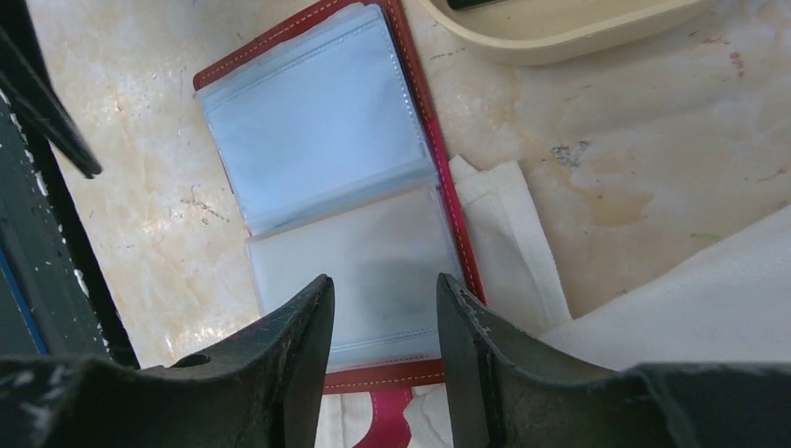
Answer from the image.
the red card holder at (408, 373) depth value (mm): 166
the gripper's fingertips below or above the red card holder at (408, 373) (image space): above
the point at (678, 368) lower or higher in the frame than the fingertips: lower
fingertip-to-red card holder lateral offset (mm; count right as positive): 9
